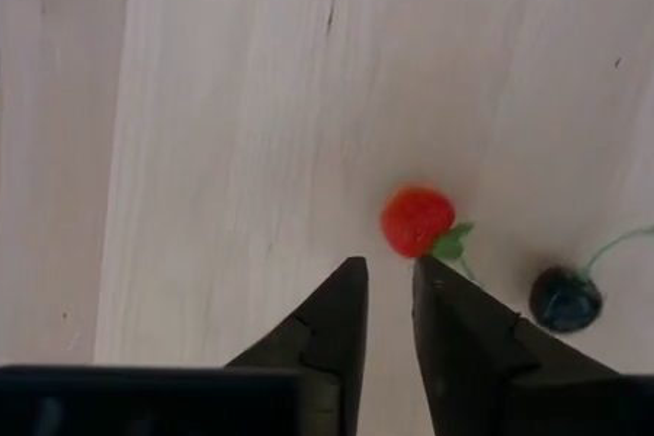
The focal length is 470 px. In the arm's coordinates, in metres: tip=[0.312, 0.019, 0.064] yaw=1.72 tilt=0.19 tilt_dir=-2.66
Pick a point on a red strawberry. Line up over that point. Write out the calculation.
Red strawberry: pixel (417, 223)
Going straight down, the gripper lands at: (383, 221)
Offset right in the picture ≈ 0.012 m
Offset up in the picture ≈ 0.001 m
Picture right, in the arm's axes = (cos(yaw), sin(yaw)) = (cos(1.72), sin(1.72)) = (-0.149, 0.989)
Picture up, in the arm's axes = (-sin(yaw), cos(yaw)) = (-0.989, -0.149)
Move = offset right × picture right + offset up × picture up = 0.012 × (-0.149, 0.989) + 0.001 × (-0.989, -0.149) = (-0.003, 0.012) m
Target = tip + move = (0.312, 0.019) + (-0.003, 0.012) = (0.309, 0.031) m
Length of the move = √((-0.003)² + 0.012²) = 0.012 m
Lined up before the move (within 0.02 m)? 0.012 < 0.02, so yes
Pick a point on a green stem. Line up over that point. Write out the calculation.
Green stem: pixel (625, 239)
Going straight down, the gripper lands at: (383, 221)
Offset right in the picture ≈ 0.091 m
Offset up in the picture ≈ -0.007 m
Picture right, in the arm's axes = (cos(yaw), sin(yaw)) = (cos(1.72), sin(1.72)) = (-0.149, 0.989)
Picture up, in the arm's axes = (-sin(yaw), cos(yaw)) = (-0.989, -0.149)
Move = offset right × picture right + offset up × picture up = 0.091 × (-0.149, 0.989) + (-0.007) × (-0.989, -0.149) = (-0.007, 0.091) m
Target = tip + move = (0.312, 0.019) + (-0.007, 0.091) = (0.305, 0.110) m
Length of the move = √((-0.007)² + 0.091²) = 0.091 m
Lined up before the move (within 0.02 m)? 0.091 ≥ 0.02, so no
